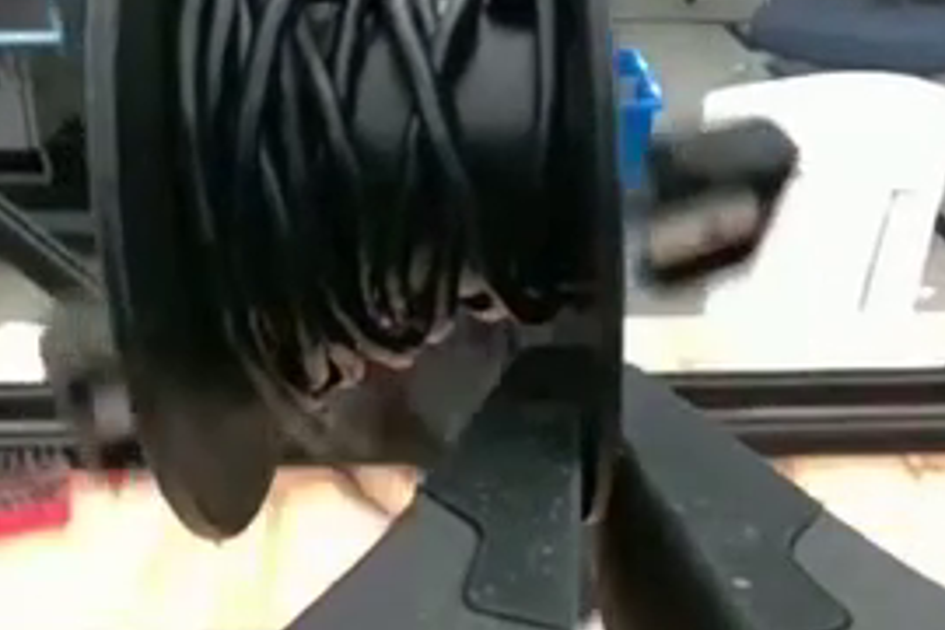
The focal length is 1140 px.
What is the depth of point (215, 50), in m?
0.11
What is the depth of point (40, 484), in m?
0.65
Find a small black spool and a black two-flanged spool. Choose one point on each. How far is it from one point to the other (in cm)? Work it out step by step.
Small black spool: at (211, 411), depth ≈ 11.2 cm
Black two-flanged spool: at (523, 236), depth ≈ 10.9 cm
Offset across the image ≈ 3.5 cm
Depth offset = 11.2 - 10.9 = 0.3 cm
Distance = sqrt(offset across the image^2 + depth offset^2) = sqrt(3.5^2 + 0.3^2) = 3.5 cm
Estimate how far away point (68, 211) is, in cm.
268.1
